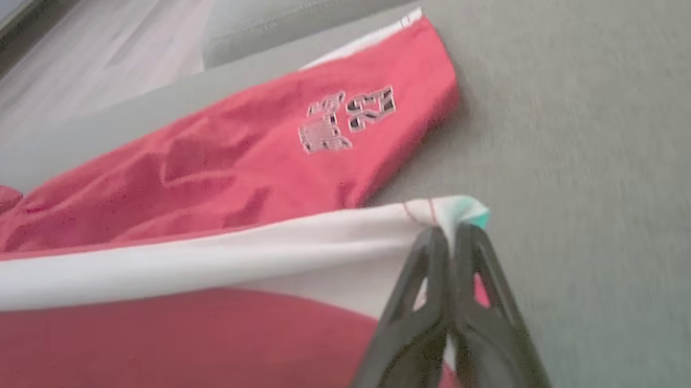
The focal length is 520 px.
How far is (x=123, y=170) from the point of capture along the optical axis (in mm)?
326

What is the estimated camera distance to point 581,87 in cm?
25.4

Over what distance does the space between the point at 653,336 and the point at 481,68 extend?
0.189 metres

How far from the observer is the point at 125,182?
322mm

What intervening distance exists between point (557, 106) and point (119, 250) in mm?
204

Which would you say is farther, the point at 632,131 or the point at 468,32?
the point at 468,32

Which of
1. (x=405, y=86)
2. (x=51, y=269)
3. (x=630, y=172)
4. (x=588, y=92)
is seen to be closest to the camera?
(x=51, y=269)

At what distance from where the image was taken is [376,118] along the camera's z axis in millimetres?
297

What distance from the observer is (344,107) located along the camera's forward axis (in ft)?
1.055

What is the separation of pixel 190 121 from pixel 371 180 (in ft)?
0.513

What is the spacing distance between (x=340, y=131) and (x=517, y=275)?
14.4 centimetres

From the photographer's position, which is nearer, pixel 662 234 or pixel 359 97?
pixel 662 234

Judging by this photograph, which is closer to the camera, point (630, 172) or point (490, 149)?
point (630, 172)

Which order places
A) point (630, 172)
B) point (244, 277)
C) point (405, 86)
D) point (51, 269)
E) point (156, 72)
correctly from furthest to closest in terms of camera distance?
point (156, 72)
point (405, 86)
point (630, 172)
point (51, 269)
point (244, 277)

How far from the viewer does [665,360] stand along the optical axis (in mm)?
159

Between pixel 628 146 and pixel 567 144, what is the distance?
28 mm

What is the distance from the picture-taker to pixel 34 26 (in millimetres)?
2956

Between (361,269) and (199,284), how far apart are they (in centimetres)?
5.1

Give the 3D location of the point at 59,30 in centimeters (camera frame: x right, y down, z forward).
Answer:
(-130.8, -75.8, 265.8)

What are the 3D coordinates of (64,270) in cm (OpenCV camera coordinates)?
(-8.4, 2.3, 17.3)

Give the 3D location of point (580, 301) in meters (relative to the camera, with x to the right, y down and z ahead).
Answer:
(0.089, 0.042, 0.185)

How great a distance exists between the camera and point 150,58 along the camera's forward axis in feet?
6.066

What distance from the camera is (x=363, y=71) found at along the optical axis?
34.1 cm
